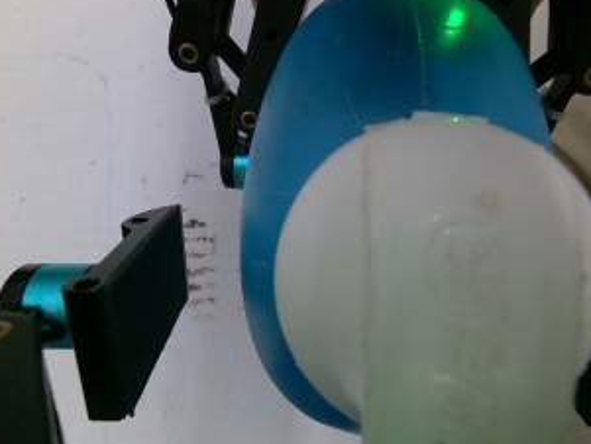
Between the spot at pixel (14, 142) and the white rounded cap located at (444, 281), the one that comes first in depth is the white rounded cap located at (444, 281).
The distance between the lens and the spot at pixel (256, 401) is 30.6 centimeters.
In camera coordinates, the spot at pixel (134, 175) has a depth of 30.3 centimeters.
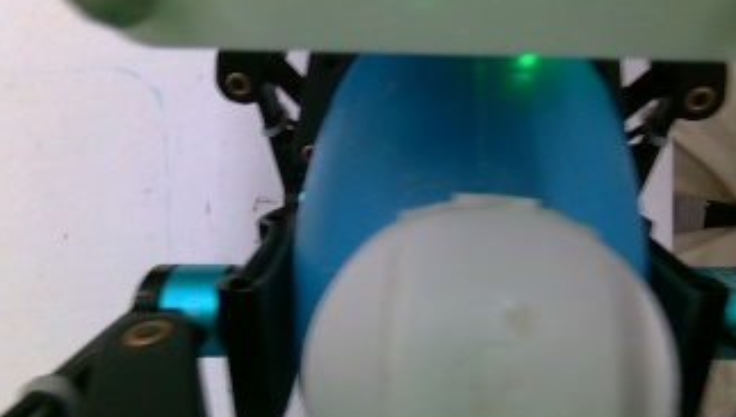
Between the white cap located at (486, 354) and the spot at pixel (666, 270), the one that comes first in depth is the white cap located at (486, 354).
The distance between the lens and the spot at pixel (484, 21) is 4.9 centimeters.
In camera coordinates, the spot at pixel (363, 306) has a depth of 6.4 centimeters.
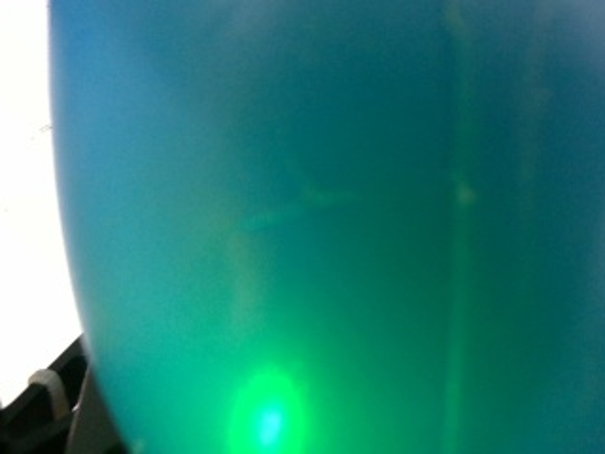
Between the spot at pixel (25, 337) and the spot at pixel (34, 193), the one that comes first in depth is the spot at pixel (25, 337).
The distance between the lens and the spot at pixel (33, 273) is 19.8 centimeters.
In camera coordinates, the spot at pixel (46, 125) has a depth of 25.1 centimeters.
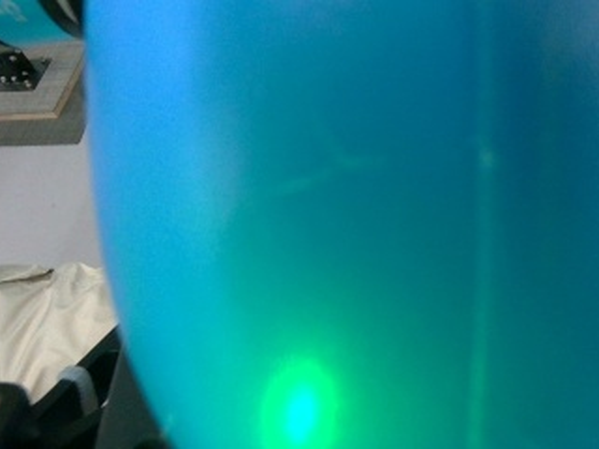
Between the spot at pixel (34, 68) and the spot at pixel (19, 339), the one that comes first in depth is the spot at pixel (19, 339).
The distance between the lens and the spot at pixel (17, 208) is 119.6 centimeters.
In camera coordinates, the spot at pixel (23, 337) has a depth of 37.3 centimeters.
